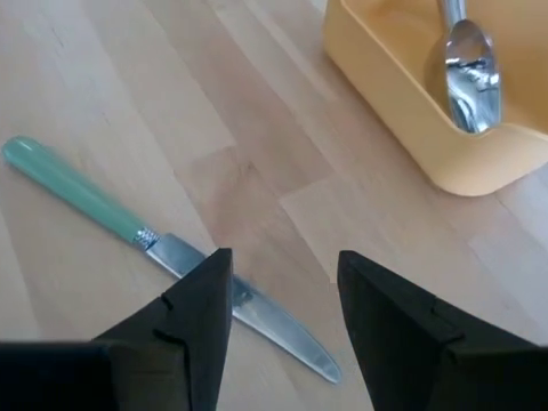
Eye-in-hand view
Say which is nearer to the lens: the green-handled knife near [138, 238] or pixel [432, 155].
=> the green-handled knife near [138, 238]
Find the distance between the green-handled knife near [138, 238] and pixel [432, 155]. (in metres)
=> approximately 0.186 m
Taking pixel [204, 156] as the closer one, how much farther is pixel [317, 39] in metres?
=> approximately 0.082 m
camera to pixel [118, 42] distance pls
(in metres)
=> approximately 0.269 m
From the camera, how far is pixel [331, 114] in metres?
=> approximately 0.273 m
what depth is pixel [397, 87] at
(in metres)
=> approximately 0.240 m
